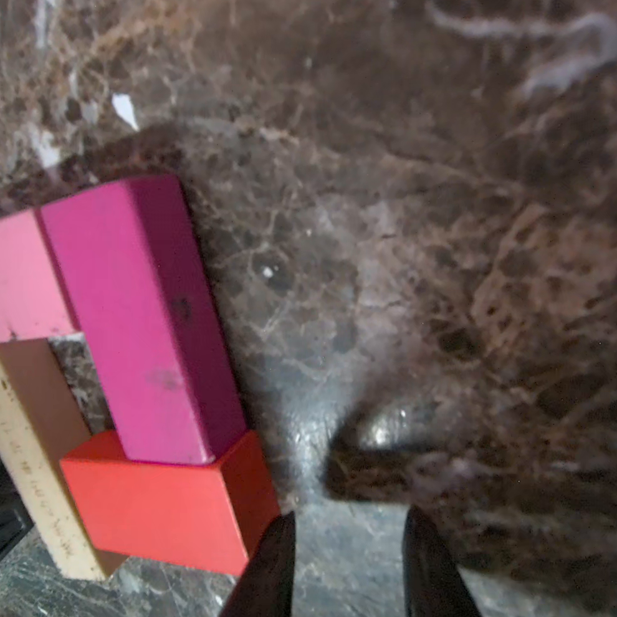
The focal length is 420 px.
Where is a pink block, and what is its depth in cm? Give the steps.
Position in the image: (120, 231)
Opposite edges: (105, 184), (193, 463)
Apparent span = sqrt((193 - 105)^2 + (463 - 184)^2) = 293 px
Physical span ≈ 5.9 cm
Distance from the camera = focal length * physical span / apparent span = 420 * 5.9 / 293 = 8.5 cm
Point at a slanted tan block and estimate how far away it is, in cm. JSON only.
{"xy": [12, 376], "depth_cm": 12.0}
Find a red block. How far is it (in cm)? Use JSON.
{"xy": [191, 516], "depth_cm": 10.2}
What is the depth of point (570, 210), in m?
0.07
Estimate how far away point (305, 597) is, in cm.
11.8
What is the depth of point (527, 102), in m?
0.07
